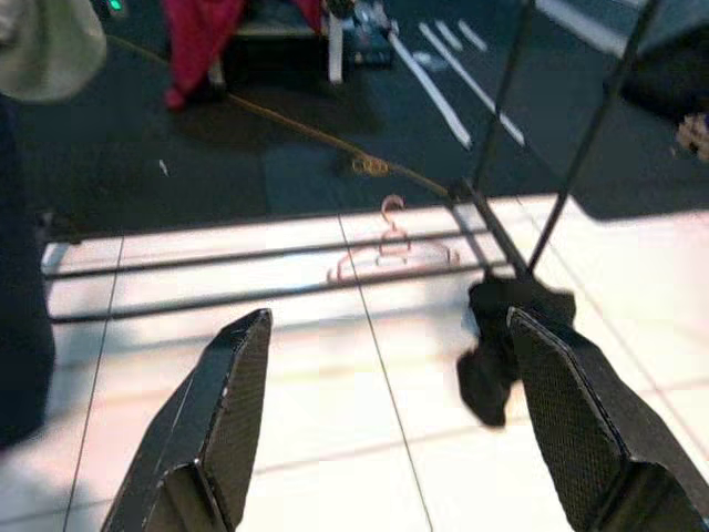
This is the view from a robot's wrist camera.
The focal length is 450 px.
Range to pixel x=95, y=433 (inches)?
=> ~29.9 inches
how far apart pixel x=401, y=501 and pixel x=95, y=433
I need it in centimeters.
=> ~53.5 centimeters
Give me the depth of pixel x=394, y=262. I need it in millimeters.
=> ~1064 millimeters
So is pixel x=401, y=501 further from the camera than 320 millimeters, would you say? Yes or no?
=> yes
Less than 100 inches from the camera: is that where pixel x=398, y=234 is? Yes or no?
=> yes
